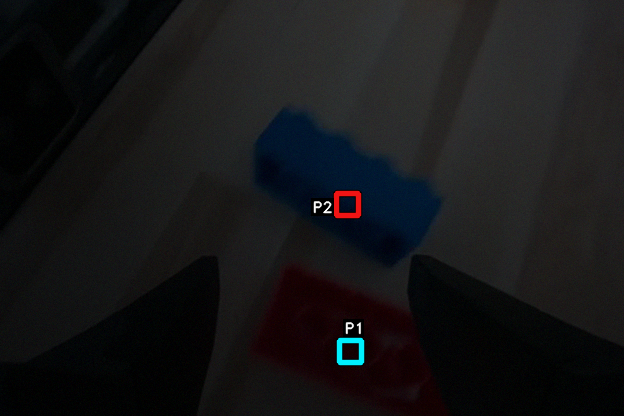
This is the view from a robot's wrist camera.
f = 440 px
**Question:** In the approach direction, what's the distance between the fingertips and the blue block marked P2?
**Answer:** 4 centimetres in the pointing direction.

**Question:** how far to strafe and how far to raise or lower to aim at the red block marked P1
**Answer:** The move is 1 centimetre to the right and 4 centimetres down.

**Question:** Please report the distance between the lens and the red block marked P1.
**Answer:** I'd say 13 centimetres.

